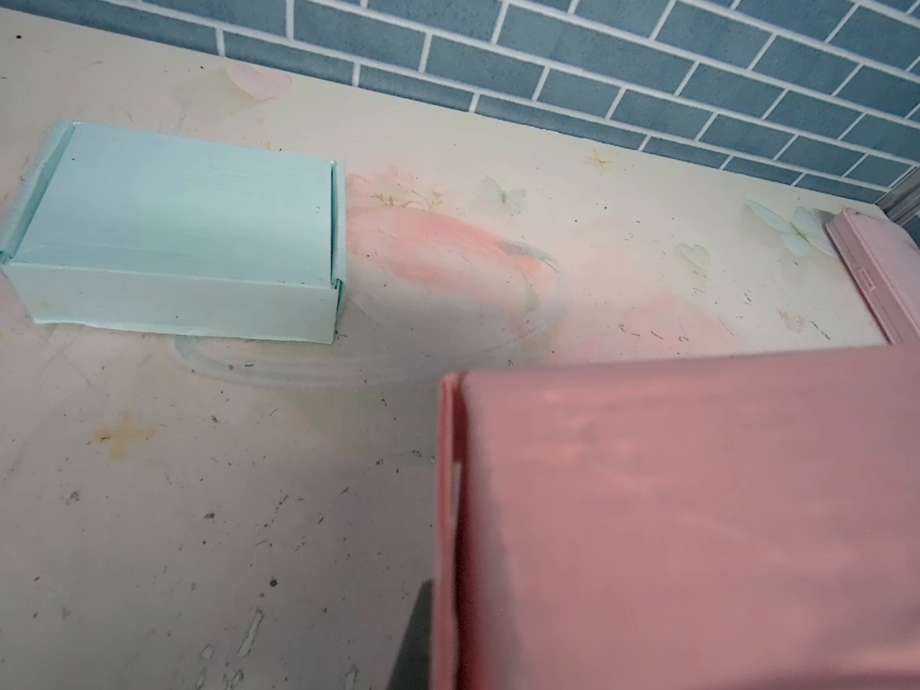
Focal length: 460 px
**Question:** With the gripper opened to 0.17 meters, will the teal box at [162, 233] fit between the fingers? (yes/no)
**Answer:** Yes.

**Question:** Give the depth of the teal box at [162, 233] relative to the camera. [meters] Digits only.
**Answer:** 0.239

